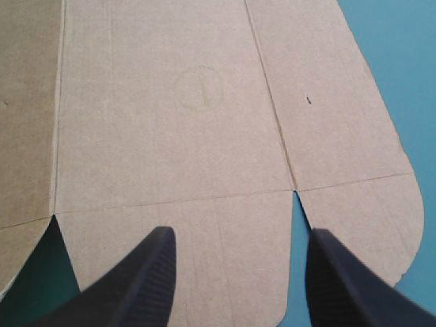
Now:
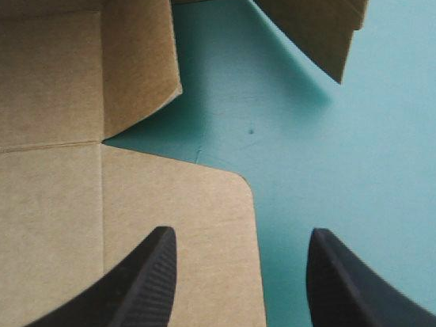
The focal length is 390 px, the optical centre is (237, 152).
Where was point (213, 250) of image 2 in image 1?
[212, 251]
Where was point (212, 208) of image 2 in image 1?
[214, 218]
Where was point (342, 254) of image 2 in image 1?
on the gripper
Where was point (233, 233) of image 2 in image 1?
[229, 239]
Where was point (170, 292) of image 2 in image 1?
on the gripper
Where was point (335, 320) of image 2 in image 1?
on the gripper
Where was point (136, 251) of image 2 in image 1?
on the gripper
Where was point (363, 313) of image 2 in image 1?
on the gripper
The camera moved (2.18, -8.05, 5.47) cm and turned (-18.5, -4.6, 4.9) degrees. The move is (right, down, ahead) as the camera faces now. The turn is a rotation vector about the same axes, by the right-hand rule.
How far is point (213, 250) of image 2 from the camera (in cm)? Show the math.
Same point in image 1: (212, 251)
Lens distortion: small
Corrected for the turn = (212, 251) rotated by (18.5, 4.6, -4.9) degrees = (247, 123)
Shift in y = 123 − 250 = -127 px
Pixels from centre = 123 − 152 = -29 px
Depth = (focal length × move down − pixels from centre × move ahead) ÷ shift = (390 × (-8.05) − (-29) × 5.47) ÷ (-127) = (-3139.5 − (-158.63)) ÷ (-127) = -2980.87 ÷ (-127) = 23.5 cm
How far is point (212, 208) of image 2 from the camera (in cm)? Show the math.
Same point in image 1: (214, 218)
Lens distortion: small
Corrected for the turn = (214, 218) rotated by (18.5, 4.6, -4.9) degrees = (246, 91)
Shift in y = 91 − 208 = -117 px
Pixels from centre = 91 − 152 = -61 px
Depth = (focal length × move down − pixels from centre × move ahead) ÷ shift = (390 × (-8.05) − (-61) × 5.47) ÷ (-117) = (-3139.5 − (-333.67)) ÷ (-117) = -2805.83 ÷ (-117) = 24.0 cm
